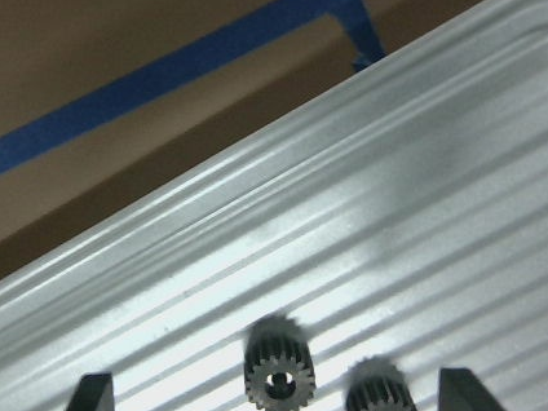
(1) If you measured straight from point x=195, y=14 to point x=449, y=316 with a ruler, what would you get (centimeters)?
Solution: 11.9
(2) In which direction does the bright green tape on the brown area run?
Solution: The tape on the brown area is blue, not green, and its long strip runs diagonally up to the right.
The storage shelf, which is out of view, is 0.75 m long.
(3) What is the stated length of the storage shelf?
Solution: The storage shelf is stated to be 0.75 m long.
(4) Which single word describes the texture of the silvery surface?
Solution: Ribbed
(5) Estimate the true distance between the ribbed metal tray located at x=202, y=233 and point x=530, y=171. Report lengths in centimeters.
Solution: 9.8
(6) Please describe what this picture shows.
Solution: The picture shows two small dark toothed parts on a silvery metal surface, beside a brown area with strips of tape.
